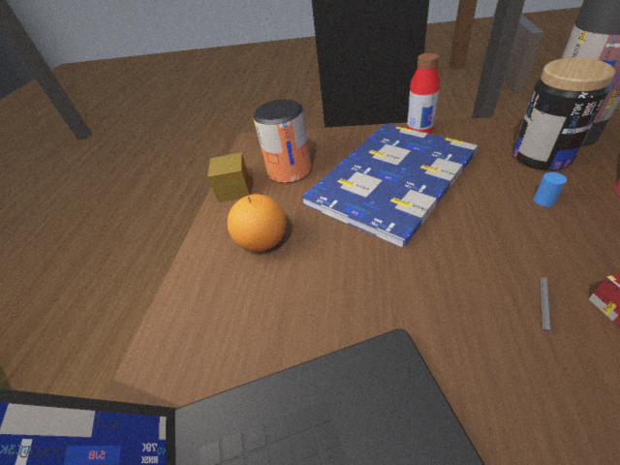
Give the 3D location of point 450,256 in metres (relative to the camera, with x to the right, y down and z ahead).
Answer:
(0.168, 0.028, 0.396)

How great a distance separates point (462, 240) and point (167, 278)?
1.234ft

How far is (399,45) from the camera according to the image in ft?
6.006

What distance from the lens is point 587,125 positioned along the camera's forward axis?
1.407 feet

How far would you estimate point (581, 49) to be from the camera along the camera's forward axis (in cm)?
43.8

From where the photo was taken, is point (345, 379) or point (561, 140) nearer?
point (345, 379)

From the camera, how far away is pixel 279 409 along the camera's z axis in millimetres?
289

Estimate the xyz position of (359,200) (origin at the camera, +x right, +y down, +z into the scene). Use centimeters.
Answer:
(7.0, -4.6, 46.7)

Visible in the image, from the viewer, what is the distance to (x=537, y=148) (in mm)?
464

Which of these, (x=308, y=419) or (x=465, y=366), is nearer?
(x=308, y=419)

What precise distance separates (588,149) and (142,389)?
673mm

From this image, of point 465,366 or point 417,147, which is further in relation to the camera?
point 417,147

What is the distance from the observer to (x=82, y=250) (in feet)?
6.163

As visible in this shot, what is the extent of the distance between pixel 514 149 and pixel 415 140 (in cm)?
14.7

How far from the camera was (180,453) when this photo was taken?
10.81 inches

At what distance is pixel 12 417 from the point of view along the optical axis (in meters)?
0.210

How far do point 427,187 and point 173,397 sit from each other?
0.399 meters
